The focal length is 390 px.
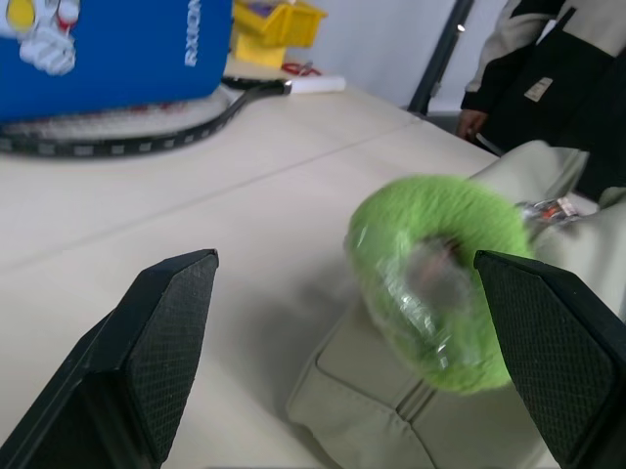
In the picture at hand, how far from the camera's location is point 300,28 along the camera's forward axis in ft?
2.54

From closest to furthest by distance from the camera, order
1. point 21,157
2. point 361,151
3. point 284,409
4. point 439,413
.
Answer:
1. point 439,413
2. point 284,409
3. point 21,157
4. point 361,151

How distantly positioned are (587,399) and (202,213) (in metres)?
0.31

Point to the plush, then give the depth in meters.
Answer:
(439, 282), 0.114 meters

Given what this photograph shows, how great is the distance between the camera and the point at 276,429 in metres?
0.20

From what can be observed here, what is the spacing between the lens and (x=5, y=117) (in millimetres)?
328

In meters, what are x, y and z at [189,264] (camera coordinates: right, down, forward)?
(-0.027, 0.006, 0.083)

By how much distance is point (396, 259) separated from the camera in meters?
0.12

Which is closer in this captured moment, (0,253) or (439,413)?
(439,413)

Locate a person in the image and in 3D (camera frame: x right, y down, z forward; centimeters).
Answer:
(548,69), at (49.5, -35.0, 79.9)

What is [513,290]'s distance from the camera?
0.09 metres

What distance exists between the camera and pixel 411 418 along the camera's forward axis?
152 mm

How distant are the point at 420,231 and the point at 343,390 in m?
0.09

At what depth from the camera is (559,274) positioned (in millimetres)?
77

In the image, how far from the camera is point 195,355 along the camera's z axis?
8.2cm

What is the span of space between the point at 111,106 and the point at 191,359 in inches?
15.85

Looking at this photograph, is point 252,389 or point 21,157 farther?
point 21,157

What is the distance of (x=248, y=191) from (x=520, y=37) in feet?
2.57

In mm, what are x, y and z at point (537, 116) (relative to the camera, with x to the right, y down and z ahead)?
(480, -255, 814)
